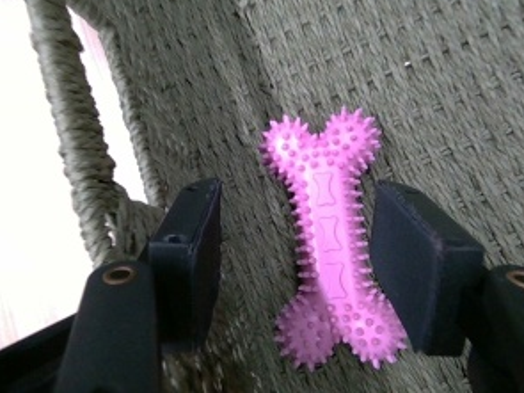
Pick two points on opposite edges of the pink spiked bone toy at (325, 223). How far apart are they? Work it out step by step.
Real size ≈ 9.4 cm
Edge pixels: (315, 134), (340, 340)
Apparent size = √((340 − 315)² + (340 − 134)²) = 208 px
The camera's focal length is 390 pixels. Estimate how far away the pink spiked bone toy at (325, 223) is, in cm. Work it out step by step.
Distance = focal length × real size ÷ apparent size = 390 × 9.4 ÷ 208 = 17.6 cm
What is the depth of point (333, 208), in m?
0.178
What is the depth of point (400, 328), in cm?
16.6
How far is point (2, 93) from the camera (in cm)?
25.9
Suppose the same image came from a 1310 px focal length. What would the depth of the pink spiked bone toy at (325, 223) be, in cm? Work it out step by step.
Distance = focal length × real size ÷ apparent size = 1310 × 9.4 ÷ 208 = 59.2 cm
